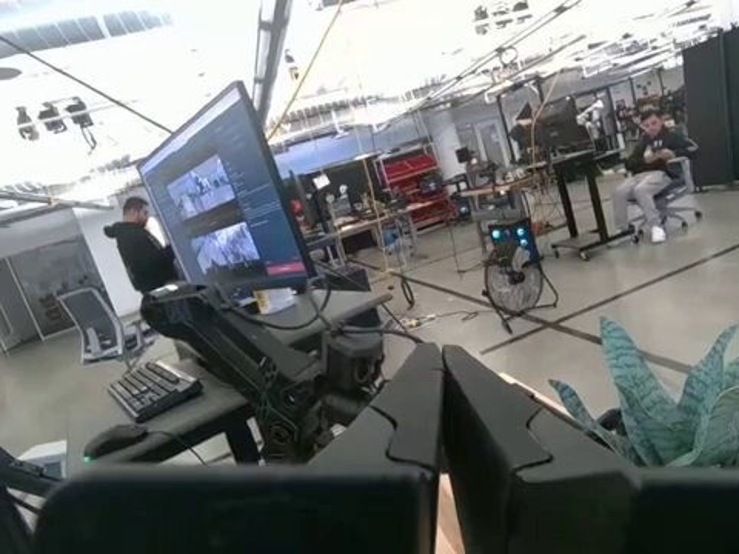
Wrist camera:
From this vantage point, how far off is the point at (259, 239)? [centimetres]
116.1
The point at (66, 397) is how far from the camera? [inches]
171.2
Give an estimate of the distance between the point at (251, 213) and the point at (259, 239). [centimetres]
6.3
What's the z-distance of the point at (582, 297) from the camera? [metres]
3.876
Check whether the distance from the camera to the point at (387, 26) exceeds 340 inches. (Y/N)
N
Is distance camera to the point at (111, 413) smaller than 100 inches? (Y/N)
Y
